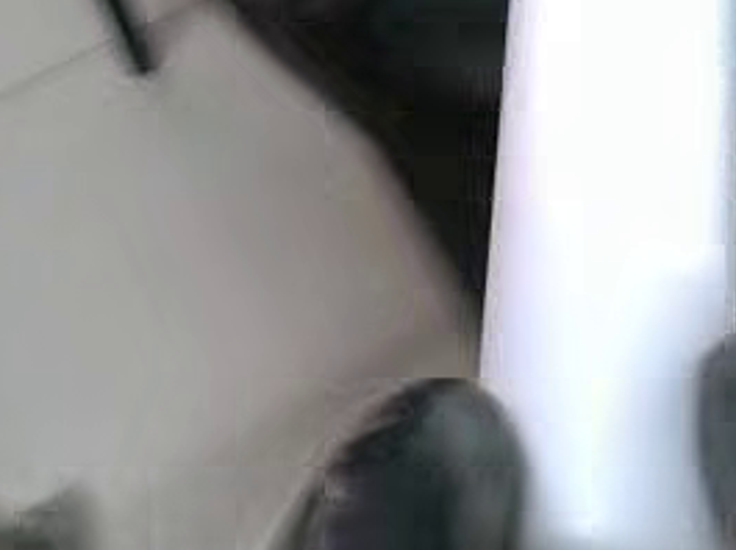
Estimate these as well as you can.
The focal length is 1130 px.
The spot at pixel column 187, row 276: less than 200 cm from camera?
yes
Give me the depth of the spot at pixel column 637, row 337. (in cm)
around 10.4 cm
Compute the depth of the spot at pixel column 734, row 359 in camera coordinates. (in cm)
around 9.0 cm
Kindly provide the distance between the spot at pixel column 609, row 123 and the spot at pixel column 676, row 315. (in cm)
around 2.1 cm
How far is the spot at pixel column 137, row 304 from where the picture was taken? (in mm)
around 878 mm
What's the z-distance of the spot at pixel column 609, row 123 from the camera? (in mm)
around 111 mm
